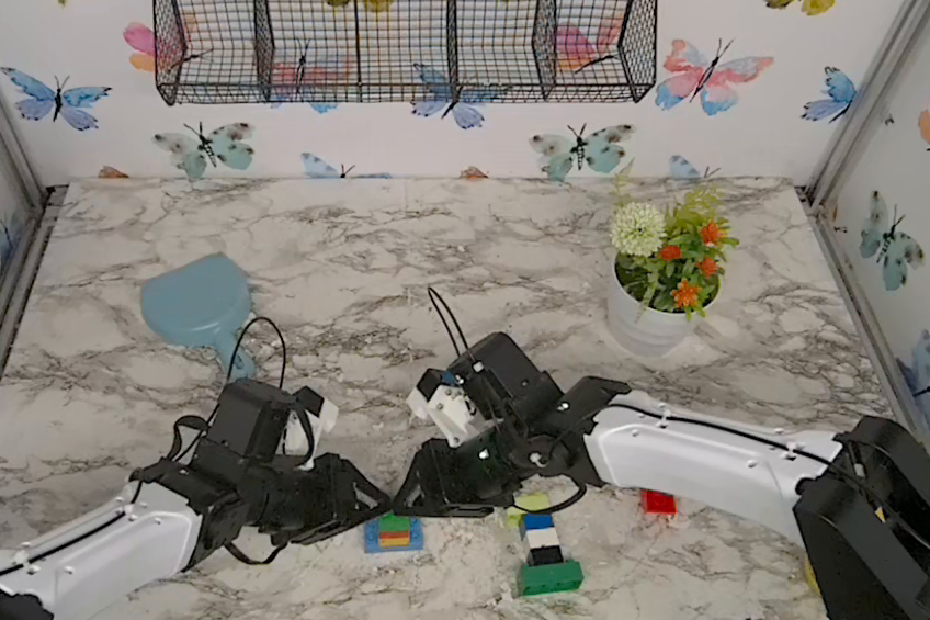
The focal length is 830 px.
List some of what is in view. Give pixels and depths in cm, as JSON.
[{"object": "green long lego brick", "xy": [535, 581], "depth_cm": 85.8}]
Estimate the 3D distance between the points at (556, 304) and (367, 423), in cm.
30.8
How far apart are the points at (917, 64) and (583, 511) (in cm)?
71.3
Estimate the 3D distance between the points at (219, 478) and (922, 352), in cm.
89.3
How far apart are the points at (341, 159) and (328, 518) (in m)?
0.630
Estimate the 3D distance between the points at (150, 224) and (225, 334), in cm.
24.6
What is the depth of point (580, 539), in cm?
90.7
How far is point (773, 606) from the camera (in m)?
0.859
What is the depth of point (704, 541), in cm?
90.5
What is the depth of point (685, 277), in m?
0.953
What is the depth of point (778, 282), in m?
1.136
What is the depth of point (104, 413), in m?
1.009
